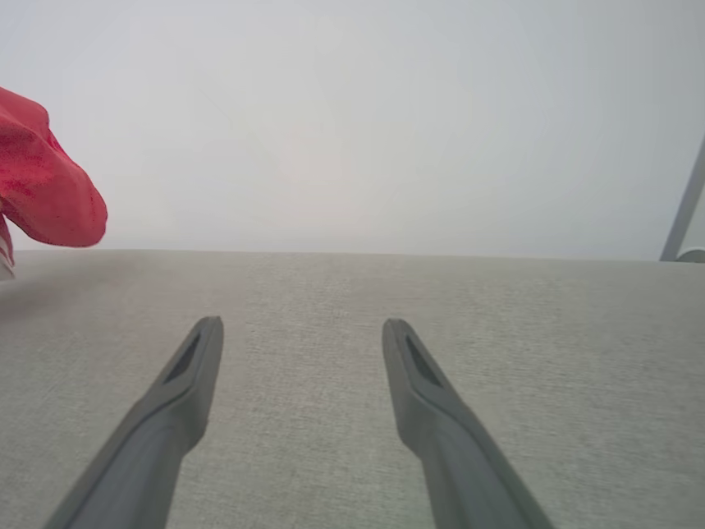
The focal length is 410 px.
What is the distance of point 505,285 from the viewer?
0.310 meters

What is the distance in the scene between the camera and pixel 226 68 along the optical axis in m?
0.426

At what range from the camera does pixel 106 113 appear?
464 millimetres

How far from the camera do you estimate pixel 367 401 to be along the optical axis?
8.80 inches

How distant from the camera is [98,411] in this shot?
222 mm

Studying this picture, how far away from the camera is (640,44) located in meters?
0.386

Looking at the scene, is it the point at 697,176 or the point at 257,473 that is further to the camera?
the point at 697,176

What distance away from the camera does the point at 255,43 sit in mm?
411

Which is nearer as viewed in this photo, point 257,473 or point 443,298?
point 257,473

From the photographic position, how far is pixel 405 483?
0.185 meters

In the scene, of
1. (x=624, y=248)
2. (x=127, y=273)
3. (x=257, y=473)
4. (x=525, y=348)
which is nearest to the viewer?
(x=257, y=473)

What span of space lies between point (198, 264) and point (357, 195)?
207mm

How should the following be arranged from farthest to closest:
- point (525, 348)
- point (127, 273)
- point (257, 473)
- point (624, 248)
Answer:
point (624, 248) > point (127, 273) > point (525, 348) > point (257, 473)

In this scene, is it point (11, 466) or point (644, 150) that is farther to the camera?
point (644, 150)

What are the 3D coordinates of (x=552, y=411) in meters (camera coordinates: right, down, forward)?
(0.098, 0.073, 0.214)

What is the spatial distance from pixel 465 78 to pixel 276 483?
1.287 feet

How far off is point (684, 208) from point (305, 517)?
507 mm

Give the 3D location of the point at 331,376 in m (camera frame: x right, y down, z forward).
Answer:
(-0.012, 0.066, 0.239)

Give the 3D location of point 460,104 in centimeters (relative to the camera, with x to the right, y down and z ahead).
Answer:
(10.8, -16.2, 42.4)

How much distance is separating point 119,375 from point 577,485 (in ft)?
0.834

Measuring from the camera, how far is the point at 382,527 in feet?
0.557

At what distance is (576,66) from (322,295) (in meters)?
0.323
